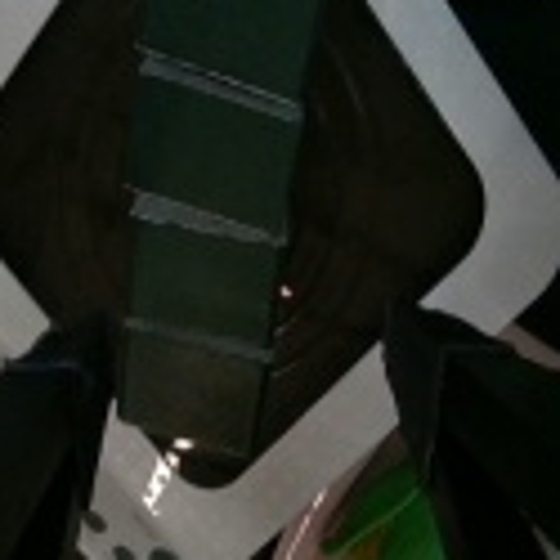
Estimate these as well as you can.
Operator: If you stretched a string from the spot at (315, 557) straight to the spot at (42, 176), how long would it be?
Robot: 16.3cm
Operator: what depth is the spot at (526, 284) at
Robot: 22.4cm
Operator: I'd like the distance from the camera to the spot at (91, 280).
Robot: 23.7cm
